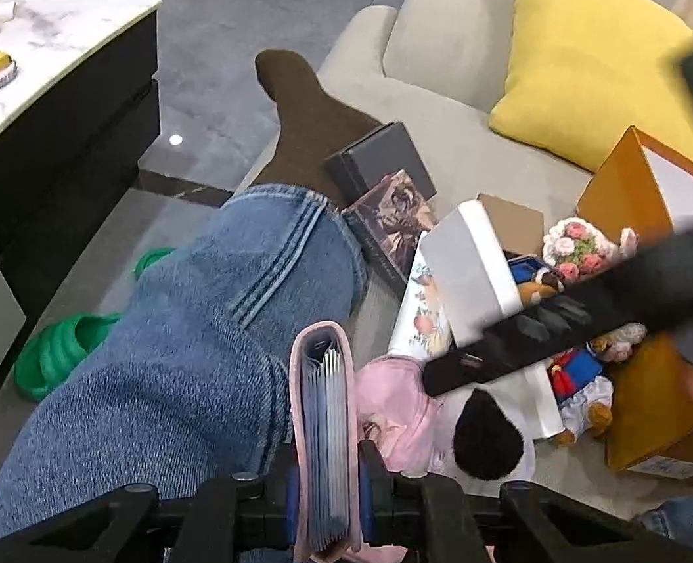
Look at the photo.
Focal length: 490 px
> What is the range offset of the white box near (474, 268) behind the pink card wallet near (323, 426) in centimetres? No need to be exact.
approximately 17 centimetres
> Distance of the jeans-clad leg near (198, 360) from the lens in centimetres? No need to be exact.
approximately 19 centimetres
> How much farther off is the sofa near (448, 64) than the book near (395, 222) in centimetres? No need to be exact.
approximately 28 centimetres
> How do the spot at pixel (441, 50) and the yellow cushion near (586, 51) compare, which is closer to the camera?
the yellow cushion near (586, 51)
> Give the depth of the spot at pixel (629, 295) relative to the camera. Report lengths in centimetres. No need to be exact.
approximately 13 centimetres
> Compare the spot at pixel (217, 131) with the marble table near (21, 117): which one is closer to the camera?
the marble table near (21, 117)
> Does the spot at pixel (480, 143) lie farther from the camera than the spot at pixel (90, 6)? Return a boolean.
false
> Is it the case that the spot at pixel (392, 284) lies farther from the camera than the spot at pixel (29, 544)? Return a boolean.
true
